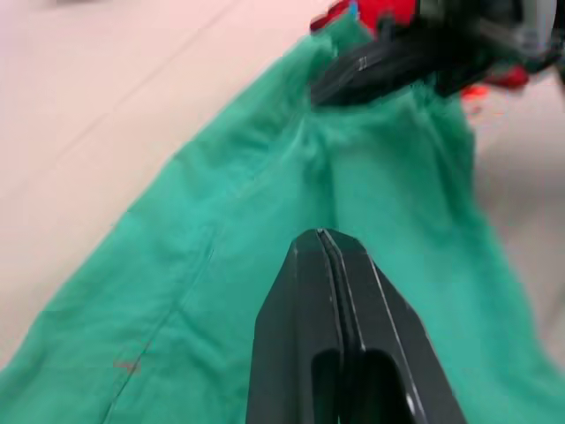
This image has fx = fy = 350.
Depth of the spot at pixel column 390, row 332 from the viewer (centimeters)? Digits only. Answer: 6.1
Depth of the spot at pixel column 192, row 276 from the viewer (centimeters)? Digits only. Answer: 16.3
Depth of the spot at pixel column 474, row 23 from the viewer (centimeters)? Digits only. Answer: 15.7
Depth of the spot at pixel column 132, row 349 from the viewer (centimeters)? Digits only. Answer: 14.0
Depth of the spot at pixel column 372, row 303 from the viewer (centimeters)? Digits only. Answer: 6.5
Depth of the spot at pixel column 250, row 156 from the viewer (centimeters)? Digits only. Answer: 22.5
